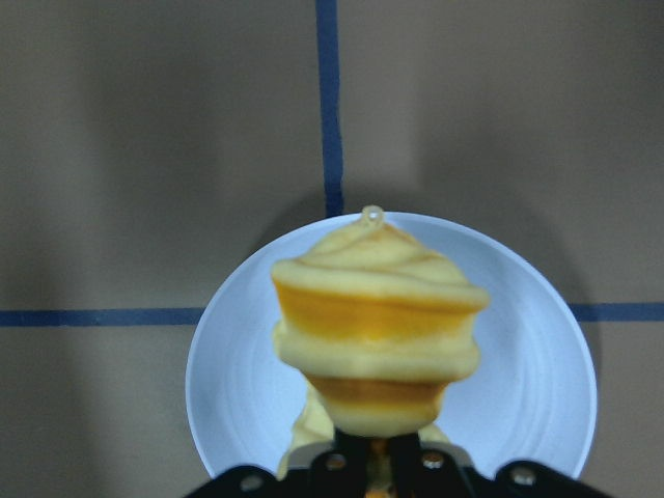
[request] From this vantage point, how far off is the spot at pixel [481, 347], in centimetres? Reply in plain English.
[reply] The distance between the lens and the spot at pixel [481, 347] is 25.5 cm.
[request] nearer the camera? the spot at pixel [508, 89] or the spot at pixel [103, 446]
Reply in plain English.
[reply] Of the spot at pixel [508, 89] and the spot at pixel [103, 446], the lower depth value goes to the spot at pixel [508, 89].
[request] Can you estimate how far the spot at pixel [481, 347] is from the spot at pixel [231, 217], in centimetres? Reply in plain English.
[reply] Going straight from the spot at pixel [231, 217] to the spot at pixel [481, 347] covers 14.9 cm.
[request] How far is the spot at pixel [231, 217] from me, looking through this camera, in centimetres? Reply in plain English.
[reply] The distance from the camera to the spot at pixel [231, 217] is 25.7 cm.
[request] Where along the depth axis is the spot at pixel [433, 55], counting from the camera, in centimetres? Reply in plain English.
[reply] The spot at pixel [433, 55] lies at roughly 22.8 cm from the camera.
[request] please estimate depth for the spot at pixel [519, 300]
Give it in centimetres. Reply in plain English.
[reply] The spot at pixel [519, 300] appears at a camera distance of 23.9 cm.
[request] If I drew a straight line from the spot at pixel [103, 446] to the spot at pixel [227, 479], how long would it be, in centimetres? Reply in plain English.
[reply] Going straight from the spot at pixel [103, 446] to the spot at pixel [227, 479] covers 23.8 cm.
